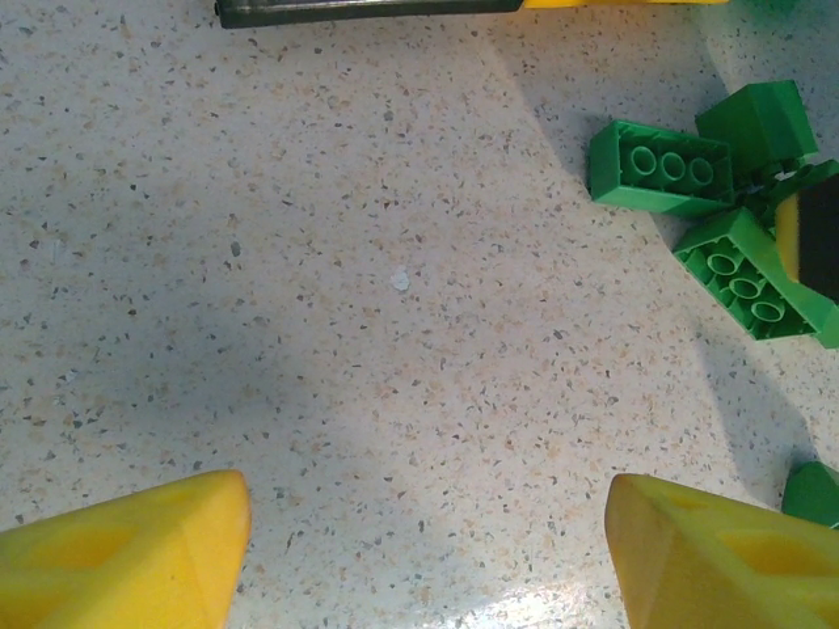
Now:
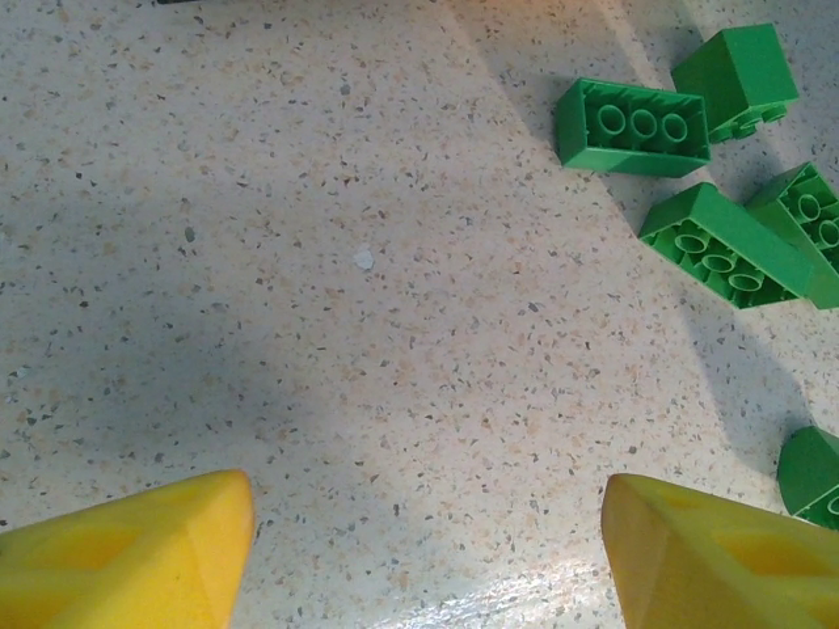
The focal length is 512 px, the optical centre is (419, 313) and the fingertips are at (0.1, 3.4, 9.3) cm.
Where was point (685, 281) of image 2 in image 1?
[701, 316]
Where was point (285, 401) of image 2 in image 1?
[319, 415]
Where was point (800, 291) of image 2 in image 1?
[819, 325]
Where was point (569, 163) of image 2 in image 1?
[600, 199]
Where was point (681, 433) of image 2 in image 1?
[692, 462]
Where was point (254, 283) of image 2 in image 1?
[295, 299]
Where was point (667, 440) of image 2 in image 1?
[679, 469]
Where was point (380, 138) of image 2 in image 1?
[420, 164]
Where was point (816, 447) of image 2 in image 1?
[819, 481]
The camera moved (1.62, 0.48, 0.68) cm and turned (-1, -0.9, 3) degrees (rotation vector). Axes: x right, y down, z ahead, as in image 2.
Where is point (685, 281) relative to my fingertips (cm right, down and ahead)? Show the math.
Match in image 1: (701, 316)
Lens distortion: small
Without the rotation = (701, 316) rotated by (1, 0.9, -3) degrees = (711, 292)
Parallax in x = 711 - 685 = 26 px
Pixels from centre = 711 - 419 = 292 px
Depth = (focal length * move right - pixels from centre * move ahead) / parallax = (512 * 1.62 - 292 * 0.68) / 26 = (829.44 - 198.56) / 26 = 630.88 / 26 = 24.3 cm
Right of the camera = (x - centre x) * depth / focal length = (685 - 419) * 24.3 / 512 = 12.6 cm
Down from the camera = (y - centre y) * depth / focal length = (281 - 313) * 24.3 / 512 = -1.5 cm
From the fingertips = (right, down, depth) - fingertips = (12.6, -1.5, 24.3) - (0.1, 3.4, 9.3) = (12.5, -4.9, 15.0) cm
Between the fingers? no
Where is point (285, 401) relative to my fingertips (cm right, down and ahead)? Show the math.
Match in image 1: (319, 415)
Lens distortion: small
Without the rotation = (319, 415) rotated by (1, 0.9, -3) degrees = (333, 410)
Parallax in x = 333 - 285 = 48 px
Pixels from centre = 333 - 419 = -86 px
Depth = (focal length * move right - pixels from centre * move ahead) / parallax = (512 * 1.62 - (-86) * 0.68) / 48 = (829.44 - (-58.48)) / 48 = 887.92 / 48 = 18.5 cm
Right of the camera = (x - centre x) * depth / focal length = (285 - 419) * 18.5 / 512 = -4.8 cm
Down from the camera = (y - centre y) * depth / focal length = (401 - 313) * 18.5 / 512 = 3.2 cm
From the fingertips = (right, down, depth) - fingertips = (-4.8, 3.2, 18.5) - (0.1, 3.4, 9.3) = (-4.9, -0.2, 9.2) cm
Between the fingers? no
